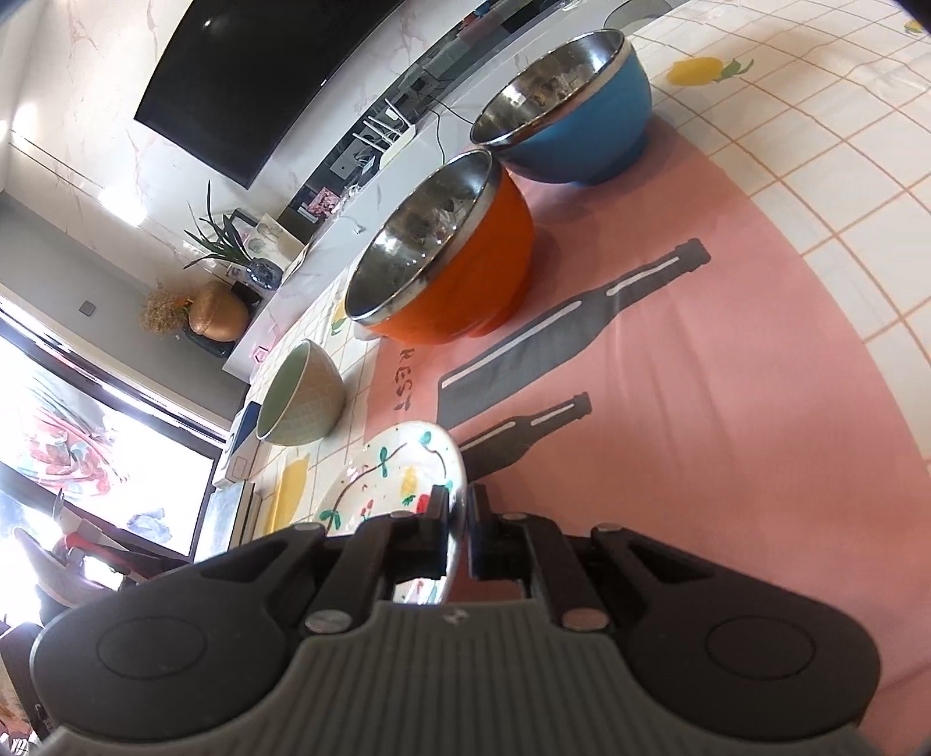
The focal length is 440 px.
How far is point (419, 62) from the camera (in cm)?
125.3
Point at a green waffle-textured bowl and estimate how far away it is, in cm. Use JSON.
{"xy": [302, 395], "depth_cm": 32.1}
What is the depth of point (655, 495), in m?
0.138
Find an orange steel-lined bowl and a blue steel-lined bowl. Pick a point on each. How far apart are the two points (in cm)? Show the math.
Orange steel-lined bowl: pixel (448, 256), depth ~ 19.2 cm
Blue steel-lined bowl: pixel (570, 104), depth ~ 18.0 cm
Gap across the image ~ 10.3 cm
Depth gap = 19.2 - 18.0 = 1.2 cm
Total distance = sqrt(gap across the image**2 + depth gap**2) = sqrt(10.3**2 + 1.2**2) = 10.4 cm
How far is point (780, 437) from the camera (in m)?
0.112
